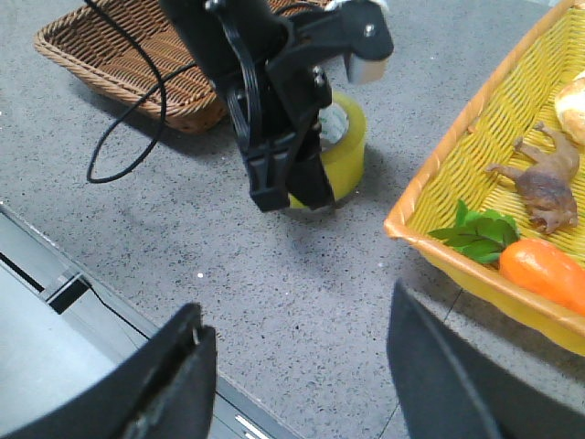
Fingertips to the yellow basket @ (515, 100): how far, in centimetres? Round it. About 40cm
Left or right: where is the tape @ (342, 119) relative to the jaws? Right
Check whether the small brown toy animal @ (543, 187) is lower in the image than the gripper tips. No
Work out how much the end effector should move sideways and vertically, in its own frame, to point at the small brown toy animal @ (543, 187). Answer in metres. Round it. 0.19m to the right, then 0.04m down
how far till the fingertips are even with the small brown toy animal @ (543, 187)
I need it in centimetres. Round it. About 24cm
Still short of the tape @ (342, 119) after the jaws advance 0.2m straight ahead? Yes
